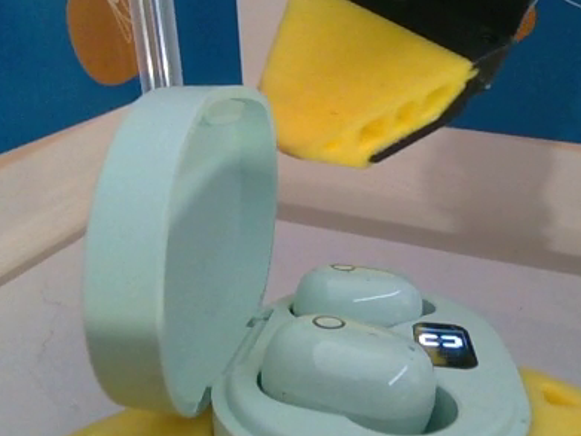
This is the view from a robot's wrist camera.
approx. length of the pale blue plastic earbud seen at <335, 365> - 2.1 cm
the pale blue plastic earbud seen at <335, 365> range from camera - 6.6 cm
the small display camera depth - 8.4 cm
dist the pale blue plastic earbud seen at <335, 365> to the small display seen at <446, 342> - 2.3 cm
